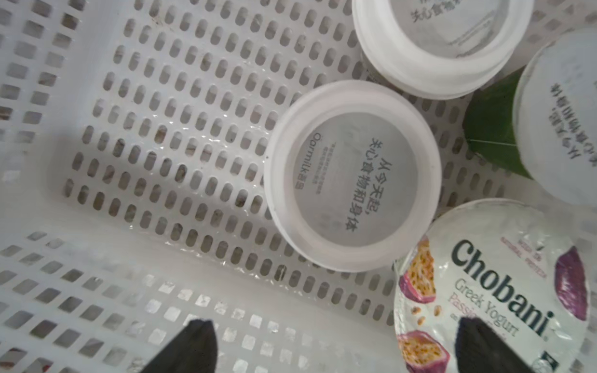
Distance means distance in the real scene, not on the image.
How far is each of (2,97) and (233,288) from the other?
146mm

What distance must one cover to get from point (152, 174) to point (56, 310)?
0.07m

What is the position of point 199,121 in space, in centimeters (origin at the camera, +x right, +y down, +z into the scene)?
(-5.9, -3.8, 20.4)

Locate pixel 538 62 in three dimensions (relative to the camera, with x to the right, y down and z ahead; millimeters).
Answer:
(100, -48, 119)

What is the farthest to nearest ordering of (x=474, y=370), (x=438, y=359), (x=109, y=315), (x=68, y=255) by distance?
(x=68, y=255) > (x=109, y=315) > (x=438, y=359) > (x=474, y=370)

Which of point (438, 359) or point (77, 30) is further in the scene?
point (77, 30)

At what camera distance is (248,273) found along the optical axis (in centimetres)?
21.0

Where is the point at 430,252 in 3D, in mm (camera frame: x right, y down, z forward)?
(60, 27, 143)

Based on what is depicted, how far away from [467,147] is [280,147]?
133 mm

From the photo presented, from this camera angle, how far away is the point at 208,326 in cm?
9.9

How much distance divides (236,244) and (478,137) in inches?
6.07

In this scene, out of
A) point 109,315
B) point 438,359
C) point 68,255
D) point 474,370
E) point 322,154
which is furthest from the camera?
point 68,255

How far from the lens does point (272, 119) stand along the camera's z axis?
202 millimetres

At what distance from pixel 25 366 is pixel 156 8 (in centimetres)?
17.1

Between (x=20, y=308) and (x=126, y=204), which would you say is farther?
(x=126, y=204)

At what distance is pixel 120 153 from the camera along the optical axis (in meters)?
0.21

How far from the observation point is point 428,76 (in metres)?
0.12

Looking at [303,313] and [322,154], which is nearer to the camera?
[322,154]

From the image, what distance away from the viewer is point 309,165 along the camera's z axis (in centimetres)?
12.3

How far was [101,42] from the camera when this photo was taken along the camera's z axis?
20.0 cm

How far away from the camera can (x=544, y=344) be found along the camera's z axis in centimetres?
14.8

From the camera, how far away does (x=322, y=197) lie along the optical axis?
125 millimetres

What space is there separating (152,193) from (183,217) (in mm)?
23
